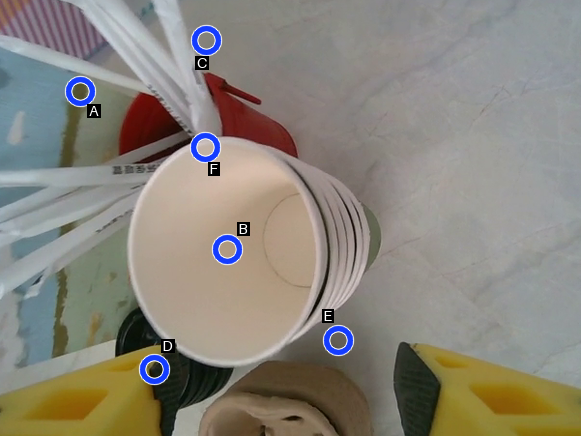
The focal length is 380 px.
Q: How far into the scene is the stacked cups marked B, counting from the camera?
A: 211mm
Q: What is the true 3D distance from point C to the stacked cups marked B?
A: 267mm
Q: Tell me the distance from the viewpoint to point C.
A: 382mm
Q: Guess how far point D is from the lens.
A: 76mm
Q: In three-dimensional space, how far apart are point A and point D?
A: 232mm
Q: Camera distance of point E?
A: 323mm
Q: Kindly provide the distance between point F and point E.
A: 227mm
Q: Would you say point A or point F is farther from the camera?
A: Point A
